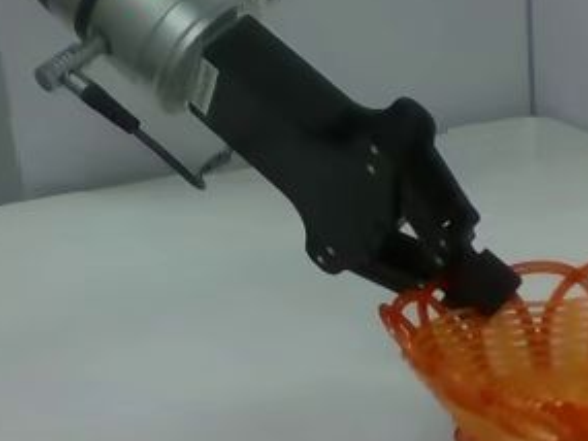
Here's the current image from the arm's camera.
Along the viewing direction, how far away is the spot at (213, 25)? The camera is 45.2 cm from the spot at (213, 25).
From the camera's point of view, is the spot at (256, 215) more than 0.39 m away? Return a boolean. True
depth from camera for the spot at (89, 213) 82.2 cm, roughly.
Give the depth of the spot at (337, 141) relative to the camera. That's 44.2 cm.
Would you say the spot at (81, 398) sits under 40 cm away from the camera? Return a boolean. False
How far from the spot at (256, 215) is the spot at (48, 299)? It comes to 16.0 cm.
